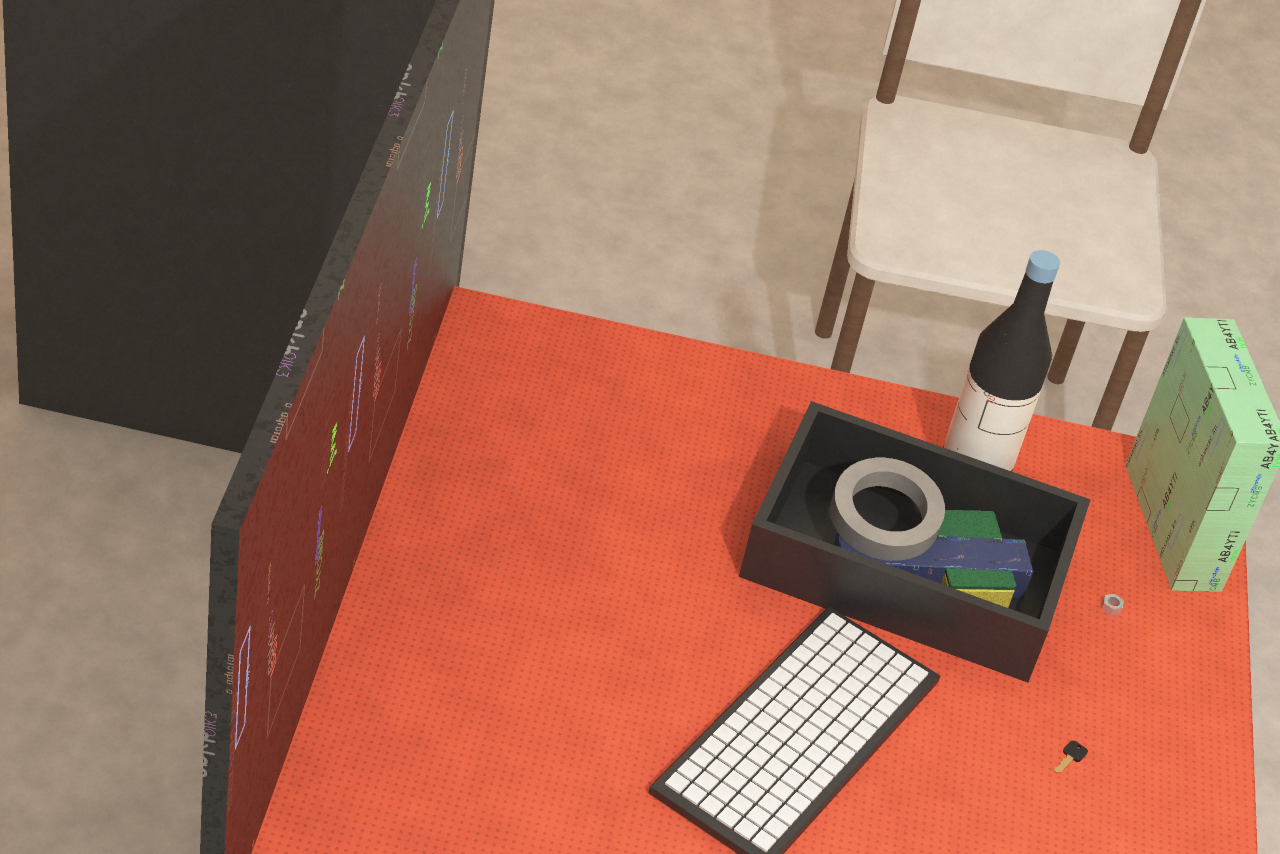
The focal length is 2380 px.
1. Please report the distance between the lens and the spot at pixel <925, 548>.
The spot at pixel <925, 548> sits 8 feet from the camera.
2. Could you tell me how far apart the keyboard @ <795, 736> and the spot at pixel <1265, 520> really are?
The distance from the keyboard @ <795, 736> to the spot at pixel <1265, 520> is 5 feet.
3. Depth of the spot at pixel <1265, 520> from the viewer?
The spot at pixel <1265, 520> lies at roughly 12 feet from the camera.
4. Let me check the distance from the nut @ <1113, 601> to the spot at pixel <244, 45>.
Taking depth into account, the nut @ <1113, 601> and the spot at pixel <244, 45> are 4 feet apart.
